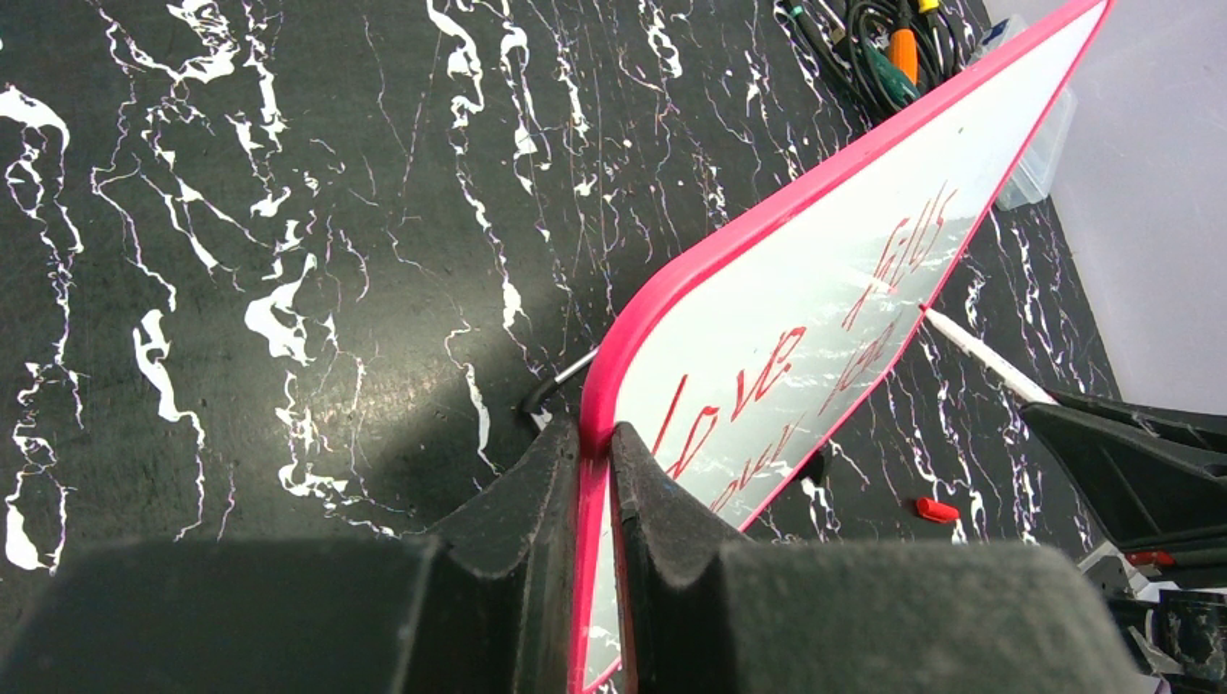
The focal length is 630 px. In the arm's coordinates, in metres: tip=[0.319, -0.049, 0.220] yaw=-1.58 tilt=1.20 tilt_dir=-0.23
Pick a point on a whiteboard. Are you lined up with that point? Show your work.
Whiteboard: pixel (760, 336)
Going straight down, the gripper lands at: (402, 477)
Error right in the picture ≈ 0.058 m
Error up in the picture ≈ 0.032 m
Picture right, in the arm's axes = (cos(yaw), sin(yaw)) = (cos(-1.58), sin(-1.58)) = (-0.009, -1.000)
Picture up, in the arm's axes = (-sin(yaw), cos(yaw)) = (1.000, -0.009)
Move = error right · picture right + error up · picture up = 0.058 · (-0.009, -1.000) + 0.032 · (1.000, -0.009) = (0.031, -0.058) m
Goal = tip + move = (0.319, -0.049) + (0.031, -0.058) = (0.350, -0.107) m
Distance to move = √(0.031² + (-0.058)²) = 0.066 m
Lined up (within 0.02 m)? 0.066 ≥ 0.02, so no
